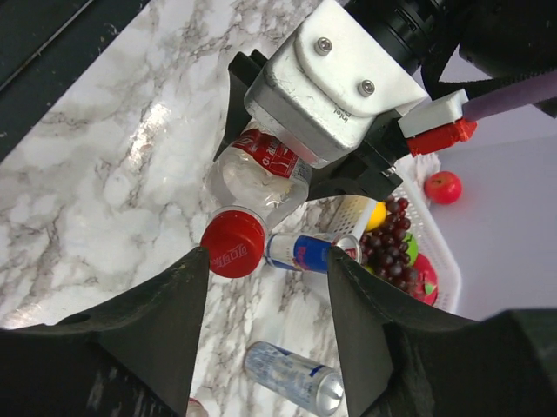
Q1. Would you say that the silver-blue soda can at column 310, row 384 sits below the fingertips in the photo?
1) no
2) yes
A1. 2

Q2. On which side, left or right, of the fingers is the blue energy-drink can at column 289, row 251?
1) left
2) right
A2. 2

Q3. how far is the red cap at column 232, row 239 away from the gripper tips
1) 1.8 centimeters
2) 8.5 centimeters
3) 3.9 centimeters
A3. 1

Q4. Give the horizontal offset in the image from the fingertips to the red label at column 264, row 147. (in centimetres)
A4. left: 0.4 centimeters

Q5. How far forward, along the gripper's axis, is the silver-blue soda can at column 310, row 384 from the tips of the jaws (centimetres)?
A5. 1.3 centimeters

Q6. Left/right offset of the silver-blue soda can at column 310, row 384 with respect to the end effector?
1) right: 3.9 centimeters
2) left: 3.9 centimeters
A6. 1

